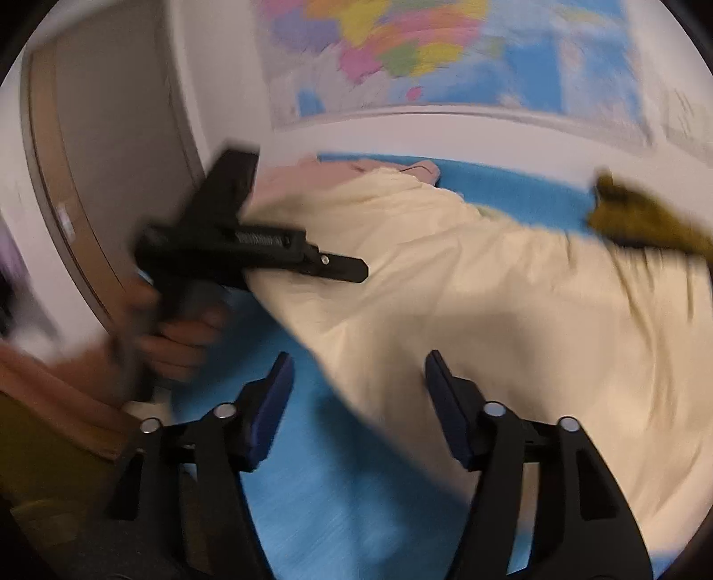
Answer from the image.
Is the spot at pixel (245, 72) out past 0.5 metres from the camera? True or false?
true
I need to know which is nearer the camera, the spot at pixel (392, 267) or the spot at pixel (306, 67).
spot at pixel (392, 267)
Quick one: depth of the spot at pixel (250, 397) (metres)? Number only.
0.084
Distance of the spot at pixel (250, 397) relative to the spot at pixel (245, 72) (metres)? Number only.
1.001
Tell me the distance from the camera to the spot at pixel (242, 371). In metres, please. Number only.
0.229
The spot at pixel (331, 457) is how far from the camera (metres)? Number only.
0.162
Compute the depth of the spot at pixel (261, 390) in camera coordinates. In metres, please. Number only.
0.088
